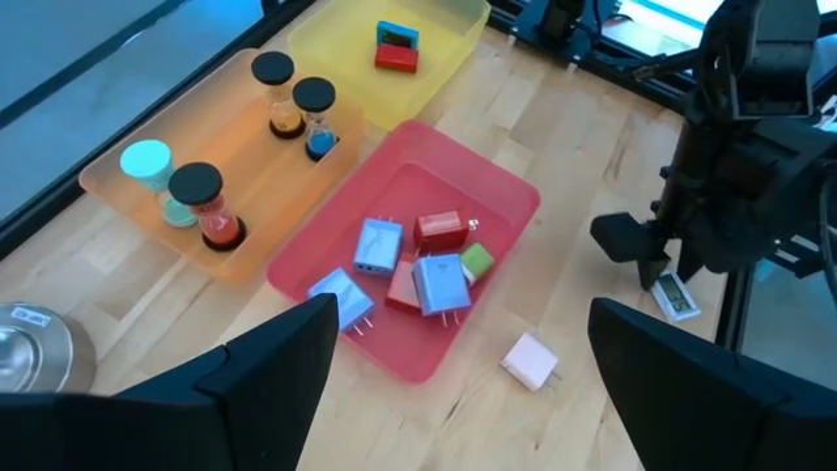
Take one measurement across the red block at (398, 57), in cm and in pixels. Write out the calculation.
Real size ≈ 5.9 cm
Edge pixels: (377, 54), (417, 61)
Size in the image = √((417 - 377)² + (61 - 54)²) = 41 px
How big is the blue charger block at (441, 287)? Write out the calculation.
Real size ≈ 5.7 cm
Edge pixels: (435, 257), (447, 312)
Size in the image = √((447 - 435)² + (312 - 257)²) = 56 px
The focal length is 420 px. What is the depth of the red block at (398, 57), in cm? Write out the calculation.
Distance from the camera = focal length · real size / size in the image = 420 · 5.9 / 41 = 60.4 cm
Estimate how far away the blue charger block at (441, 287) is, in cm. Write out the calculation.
Distance from the camera = focal length · real size / size in the image = 420 · 5.7 / 56 = 42.8 cm
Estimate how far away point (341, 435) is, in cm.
39.8
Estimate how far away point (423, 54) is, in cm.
65.3
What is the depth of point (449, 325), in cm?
45.8
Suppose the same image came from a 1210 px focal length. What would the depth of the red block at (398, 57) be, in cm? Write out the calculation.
Distance from the camera = focal length · real size / size in the image = 1210 · 5.9 / 41 = 174.1 cm
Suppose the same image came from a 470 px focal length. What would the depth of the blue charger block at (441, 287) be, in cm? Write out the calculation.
Distance from the camera = focal length · real size / size in the image = 470 · 5.7 / 56 = 47.8 cm
